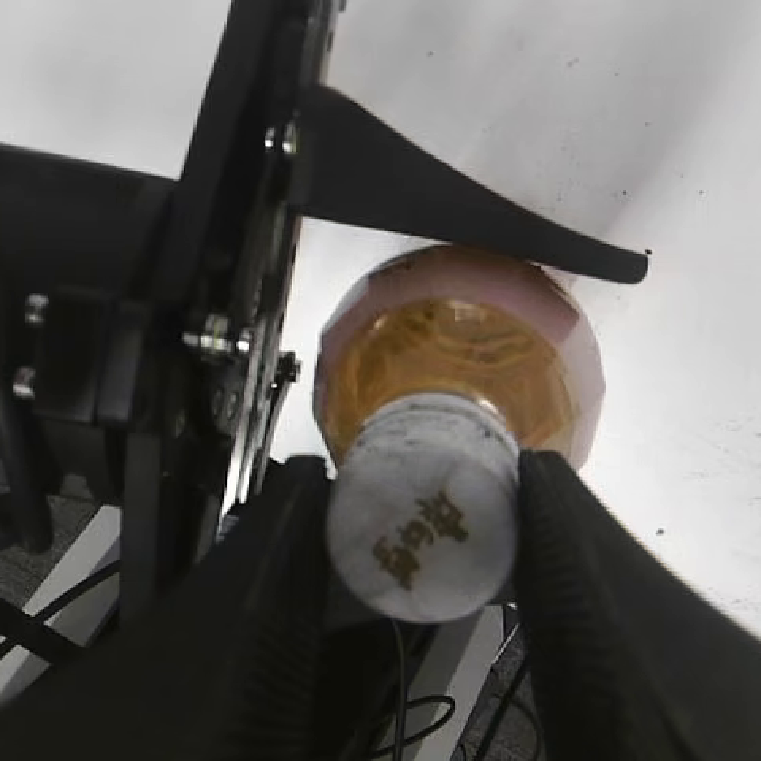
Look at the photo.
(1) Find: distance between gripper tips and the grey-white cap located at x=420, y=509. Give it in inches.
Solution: 0.4
